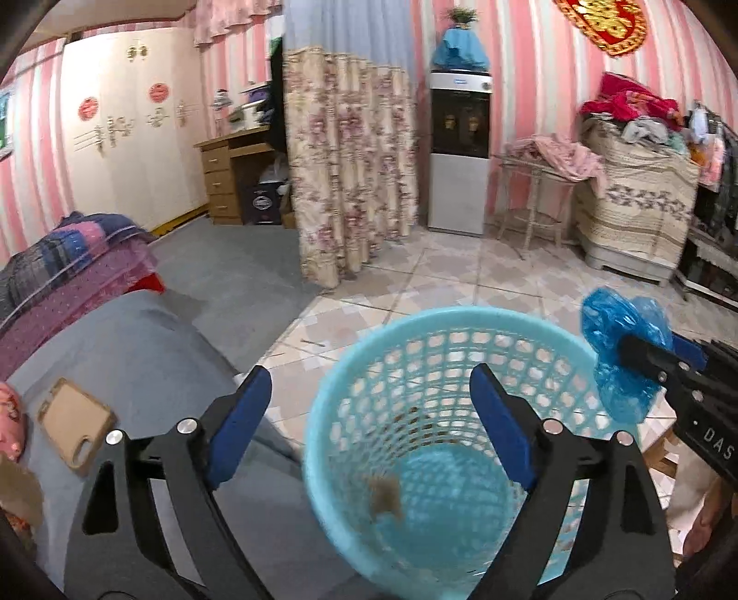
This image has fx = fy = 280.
Seen from the camera, the spot at pixel (x=164, y=281) lies at a depth of 1.40 m.
The spot at pixel (x=521, y=275) sits 1.28 m from the camera.
Subtracting the depth of the spot at pixel (x=375, y=104) from that of the spot at pixel (x=250, y=124) gives 0.83 m.
The spot at pixel (x=598, y=172) is at a depth of 0.98 m.
The spot at pixel (x=439, y=223) is at a depth of 1.72 m.
The spot at pixel (x=521, y=275) lies at a distance from the spot at pixel (x=147, y=141) of about 3.05 m.
The distance separating the spot at pixel (x=164, y=281) and the spot at pixel (x=375, y=104) is roughly 1.51 m.
